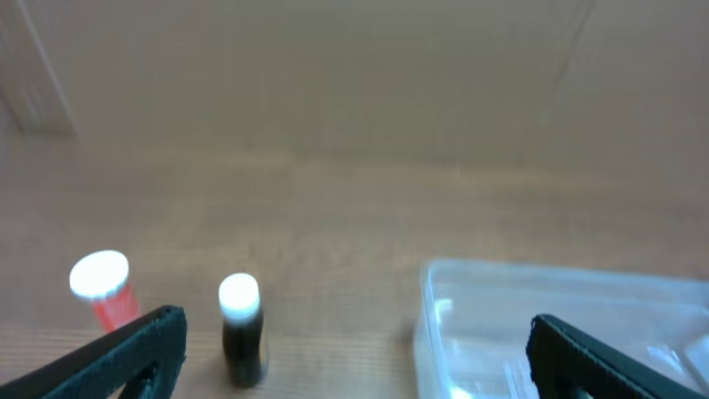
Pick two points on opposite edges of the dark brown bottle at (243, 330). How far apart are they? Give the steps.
True span ≈ 3.0 cm
Edge pixels: (223, 332), (261, 329)
Span in pixels = √((261 - 223)² + (332 - 329)²) = 38 px
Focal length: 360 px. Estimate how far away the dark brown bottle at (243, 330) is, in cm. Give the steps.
Distance = focal length · true span / span in pixels = 360 · 3.0 / 38 = 28.4 cm
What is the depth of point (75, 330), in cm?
35.2
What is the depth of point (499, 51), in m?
0.560
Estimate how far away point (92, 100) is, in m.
0.585
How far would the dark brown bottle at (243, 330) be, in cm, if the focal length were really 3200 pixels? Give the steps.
Distance = focal length · true span / span in pixels = 3200 · 3.0 / 38 = 252.6 cm
